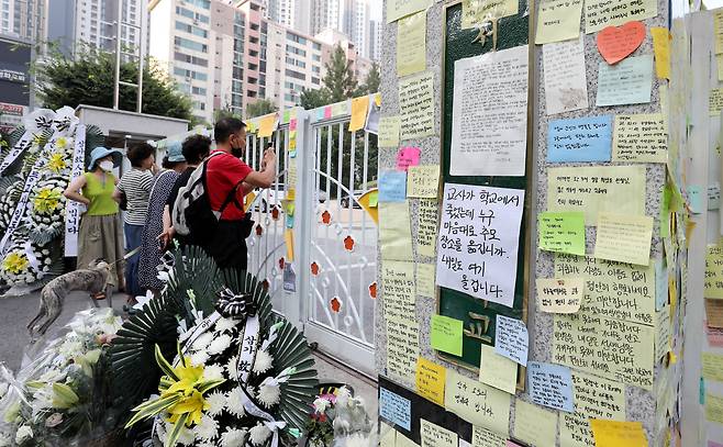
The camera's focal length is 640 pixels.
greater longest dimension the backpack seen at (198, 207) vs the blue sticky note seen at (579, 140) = the backpack
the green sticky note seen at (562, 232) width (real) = 0.08 metres
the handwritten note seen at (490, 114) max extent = 0.27 metres
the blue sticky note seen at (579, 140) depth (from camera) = 1.26 metres
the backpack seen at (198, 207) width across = 0.25 metres
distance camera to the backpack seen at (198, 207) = 3.16 metres
